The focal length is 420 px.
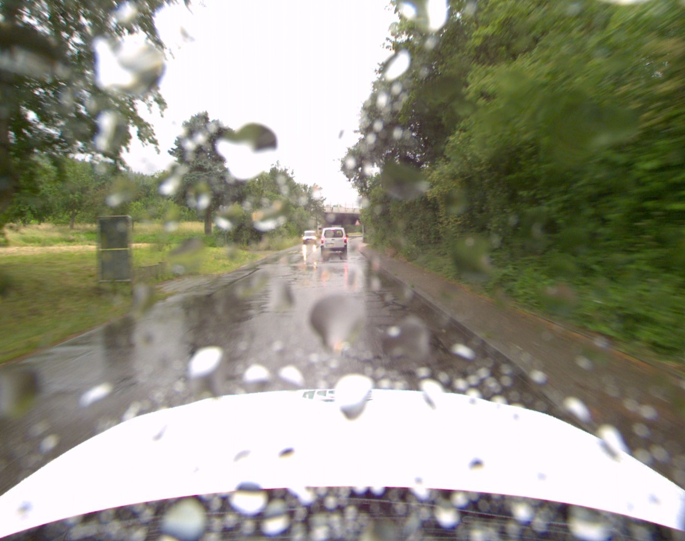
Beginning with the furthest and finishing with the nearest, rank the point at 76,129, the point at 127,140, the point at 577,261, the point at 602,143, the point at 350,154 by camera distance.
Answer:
the point at 350,154
the point at 127,140
the point at 76,129
the point at 577,261
the point at 602,143

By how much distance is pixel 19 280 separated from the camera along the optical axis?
951 cm

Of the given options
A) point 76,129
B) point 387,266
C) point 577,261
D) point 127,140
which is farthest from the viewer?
point 387,266

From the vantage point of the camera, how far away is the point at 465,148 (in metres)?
9.70

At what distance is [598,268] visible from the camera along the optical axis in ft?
20.1

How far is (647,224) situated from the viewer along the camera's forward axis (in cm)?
509

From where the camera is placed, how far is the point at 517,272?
29.9 ft

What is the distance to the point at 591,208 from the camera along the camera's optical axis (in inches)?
240

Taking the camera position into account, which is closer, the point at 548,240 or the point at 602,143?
the point at 602,143

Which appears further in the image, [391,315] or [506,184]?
[506,184]

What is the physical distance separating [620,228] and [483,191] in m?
4.45

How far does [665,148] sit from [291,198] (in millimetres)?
73909

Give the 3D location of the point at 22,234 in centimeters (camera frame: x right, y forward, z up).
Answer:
(-836, 1082, 94)

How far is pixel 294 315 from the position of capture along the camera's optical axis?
26.1 feet

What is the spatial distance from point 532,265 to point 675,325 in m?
3.97

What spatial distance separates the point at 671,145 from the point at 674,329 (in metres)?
1.92

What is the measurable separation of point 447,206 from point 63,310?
1063 cm

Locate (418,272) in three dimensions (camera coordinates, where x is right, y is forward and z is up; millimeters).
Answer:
(2456, 13987, -11)

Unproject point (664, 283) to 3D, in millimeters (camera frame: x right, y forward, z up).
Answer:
(3695, 5028, -129)

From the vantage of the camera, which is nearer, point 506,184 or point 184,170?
point 506,184

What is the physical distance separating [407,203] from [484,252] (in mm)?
6638

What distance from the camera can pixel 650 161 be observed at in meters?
4.54

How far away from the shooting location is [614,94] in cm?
495
